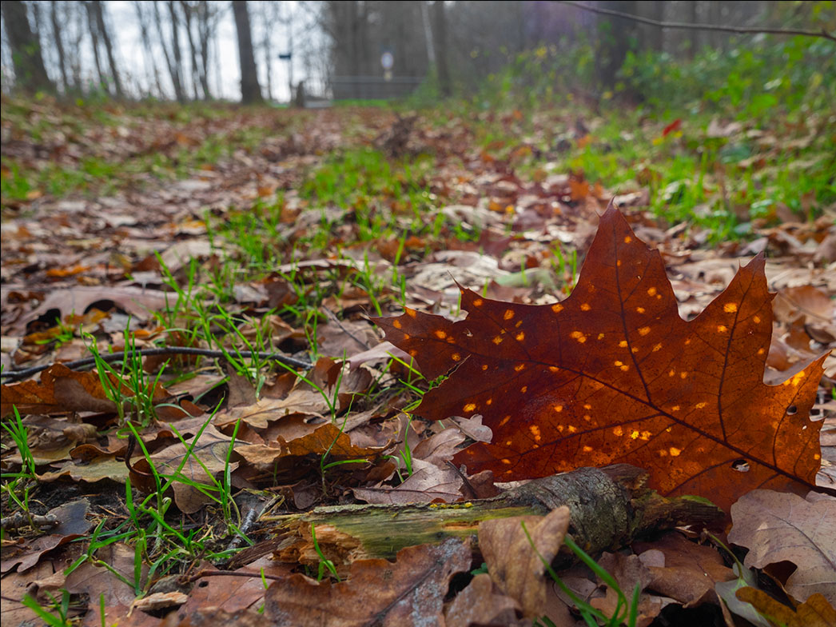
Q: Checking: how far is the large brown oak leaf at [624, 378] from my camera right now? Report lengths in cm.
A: 21.7 cm
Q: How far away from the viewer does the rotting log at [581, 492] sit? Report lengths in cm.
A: 20.7 cm
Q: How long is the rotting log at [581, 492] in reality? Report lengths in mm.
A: 135 mm
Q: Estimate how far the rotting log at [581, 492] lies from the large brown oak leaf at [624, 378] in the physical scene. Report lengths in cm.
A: 3.9 cm
